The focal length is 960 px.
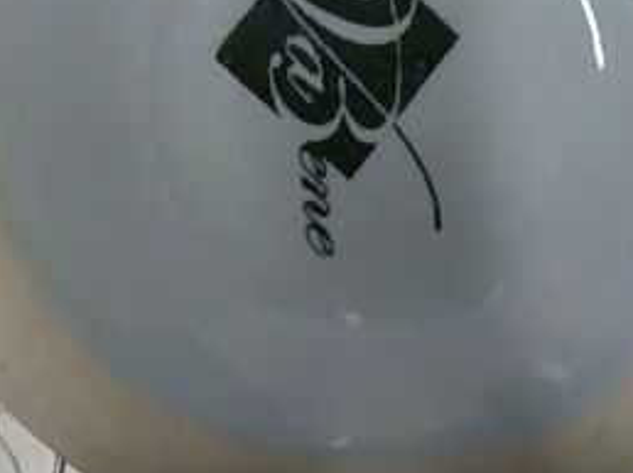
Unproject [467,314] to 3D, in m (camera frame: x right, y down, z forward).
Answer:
(0.013, 0.007, 0.083)

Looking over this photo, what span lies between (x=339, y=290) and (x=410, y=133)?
15 mm

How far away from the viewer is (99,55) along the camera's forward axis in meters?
0.08

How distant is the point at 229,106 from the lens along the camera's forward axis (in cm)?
8.4

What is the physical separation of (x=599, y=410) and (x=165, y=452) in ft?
0.12

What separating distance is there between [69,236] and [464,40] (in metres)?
0.04

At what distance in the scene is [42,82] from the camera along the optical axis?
0.08m

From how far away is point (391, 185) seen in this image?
3.28 inches

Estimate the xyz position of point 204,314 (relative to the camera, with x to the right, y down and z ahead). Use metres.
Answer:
(-0.010, 0.007, 0.084)

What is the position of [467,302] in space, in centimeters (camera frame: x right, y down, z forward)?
(1.3, 0.6, 8.3)

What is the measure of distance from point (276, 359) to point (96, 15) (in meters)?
0.03

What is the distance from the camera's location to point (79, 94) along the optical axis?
83mm

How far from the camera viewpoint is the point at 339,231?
8.4 centimetres

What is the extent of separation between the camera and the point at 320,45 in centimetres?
8.3

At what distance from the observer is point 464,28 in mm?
82

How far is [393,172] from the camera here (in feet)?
0.27
